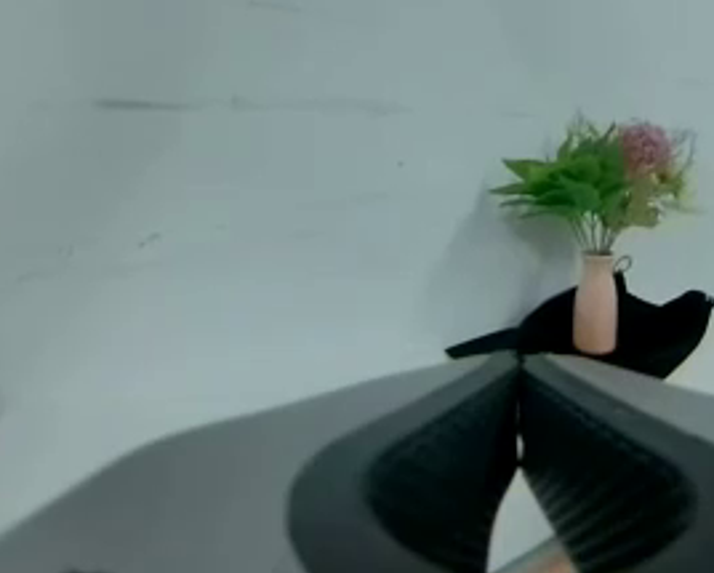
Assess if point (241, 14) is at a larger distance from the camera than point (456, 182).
No

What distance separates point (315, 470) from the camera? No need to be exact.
It's roughly 0.07 m from the lens.

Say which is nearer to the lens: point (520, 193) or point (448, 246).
I'd say point (520, 193).

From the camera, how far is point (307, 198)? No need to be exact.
The camera is 0.46 m from point (307, 198).

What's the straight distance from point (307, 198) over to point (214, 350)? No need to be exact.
Straight line: 0.19 m.

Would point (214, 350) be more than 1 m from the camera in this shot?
No

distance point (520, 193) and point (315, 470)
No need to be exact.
Close to 0.43 m.

